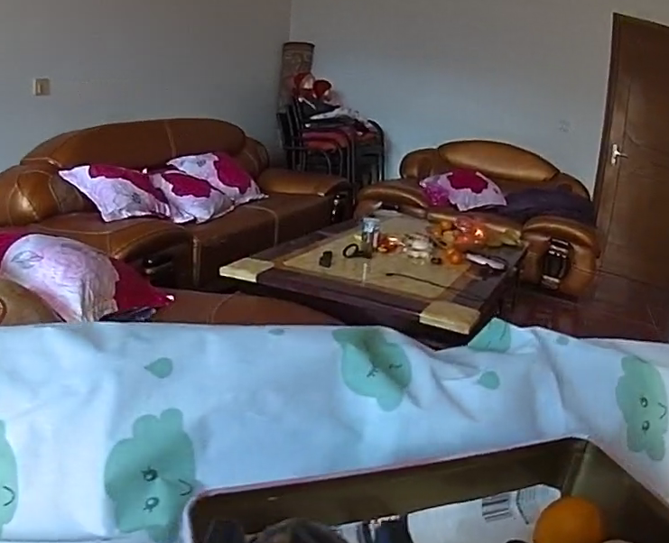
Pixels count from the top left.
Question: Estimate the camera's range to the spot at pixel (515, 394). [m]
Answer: roughly 0.28 m

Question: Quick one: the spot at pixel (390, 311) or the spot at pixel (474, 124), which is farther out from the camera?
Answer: the spot at pixel (474, 124)

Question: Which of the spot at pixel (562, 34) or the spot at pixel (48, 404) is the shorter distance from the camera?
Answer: the spot at pixel (48, 404)

